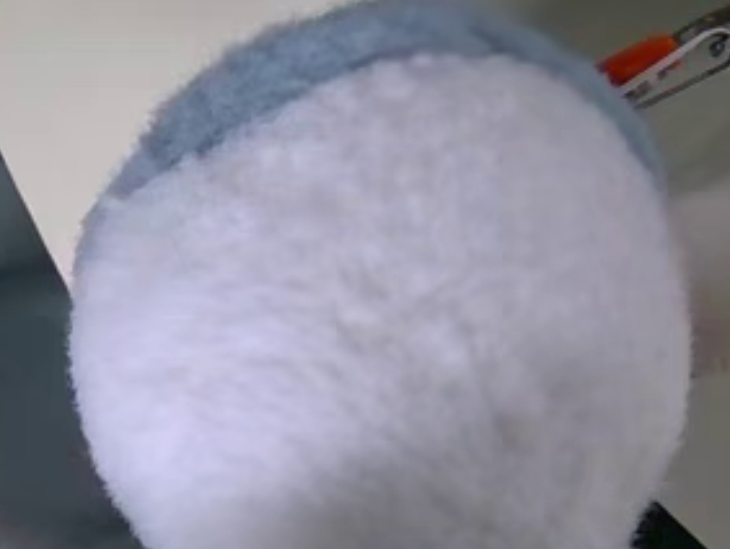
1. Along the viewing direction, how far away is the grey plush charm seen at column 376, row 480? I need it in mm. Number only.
54
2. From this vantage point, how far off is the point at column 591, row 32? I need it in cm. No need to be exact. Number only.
14
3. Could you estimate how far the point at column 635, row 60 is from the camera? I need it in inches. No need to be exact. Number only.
5
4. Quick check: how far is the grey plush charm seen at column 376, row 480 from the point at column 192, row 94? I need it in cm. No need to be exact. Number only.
3
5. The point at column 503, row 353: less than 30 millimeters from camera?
No
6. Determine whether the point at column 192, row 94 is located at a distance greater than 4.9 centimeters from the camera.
Yes
